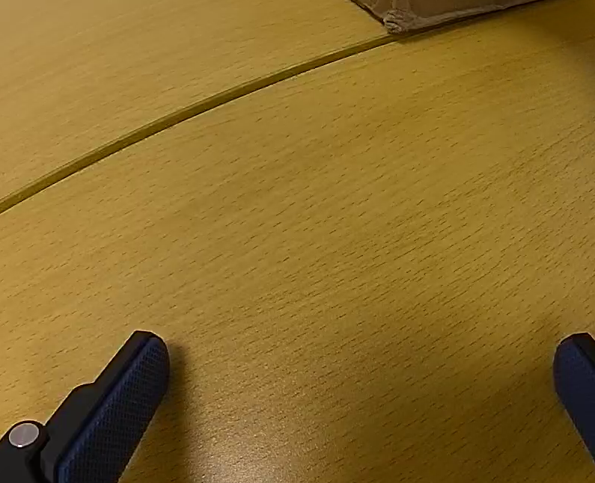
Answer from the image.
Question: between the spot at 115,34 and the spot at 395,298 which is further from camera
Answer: spot at 115,34

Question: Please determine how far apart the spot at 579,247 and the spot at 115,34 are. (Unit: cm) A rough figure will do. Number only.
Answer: 22

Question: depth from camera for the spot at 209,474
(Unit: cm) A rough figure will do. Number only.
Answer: 10

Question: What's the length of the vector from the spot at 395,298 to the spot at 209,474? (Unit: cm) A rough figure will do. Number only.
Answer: 6

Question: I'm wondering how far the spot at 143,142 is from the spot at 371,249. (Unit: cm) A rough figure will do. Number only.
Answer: 9

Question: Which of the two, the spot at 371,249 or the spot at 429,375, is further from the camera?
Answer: spot at 371,249

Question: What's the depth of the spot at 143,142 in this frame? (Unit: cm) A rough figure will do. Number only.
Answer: 16

